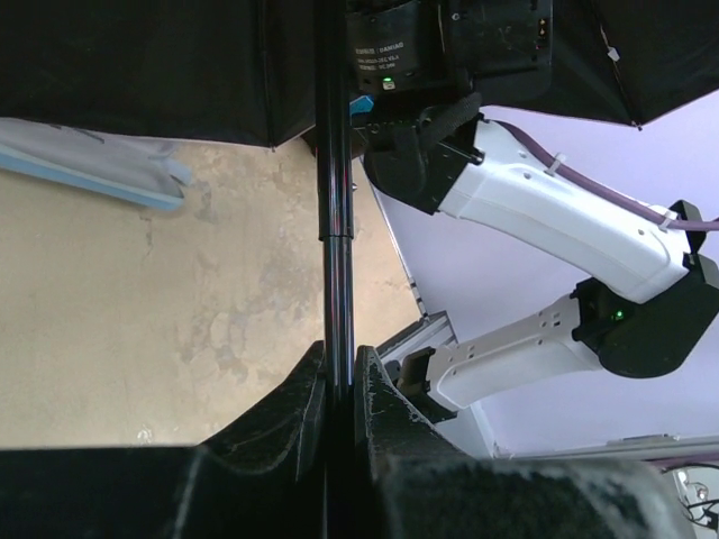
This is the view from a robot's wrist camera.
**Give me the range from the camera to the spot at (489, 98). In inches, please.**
~11.5 in

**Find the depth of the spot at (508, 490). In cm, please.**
~3.1 cm

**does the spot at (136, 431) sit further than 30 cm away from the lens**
yes

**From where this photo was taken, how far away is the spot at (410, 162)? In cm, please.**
~30.6 cm

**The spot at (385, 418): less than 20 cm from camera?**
yes

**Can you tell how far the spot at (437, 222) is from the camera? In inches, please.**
~33.9 in

